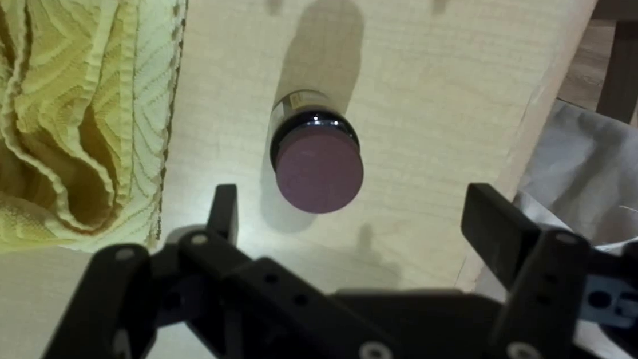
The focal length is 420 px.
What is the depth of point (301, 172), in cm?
18.6
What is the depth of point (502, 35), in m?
0.261
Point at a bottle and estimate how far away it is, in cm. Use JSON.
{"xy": [313, 139], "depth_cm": 18.2}
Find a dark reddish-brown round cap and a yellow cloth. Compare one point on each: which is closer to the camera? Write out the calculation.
Dark reddish-brown round cap: at (319, 168), depth ~ 18.5 cm
Yellow cloth: at (39, 88), depth ~ 22.6 cm
Comparison: 18.5 < 22.6
Closer to the camera: dark reddish-brown round cap
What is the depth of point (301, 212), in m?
0.297
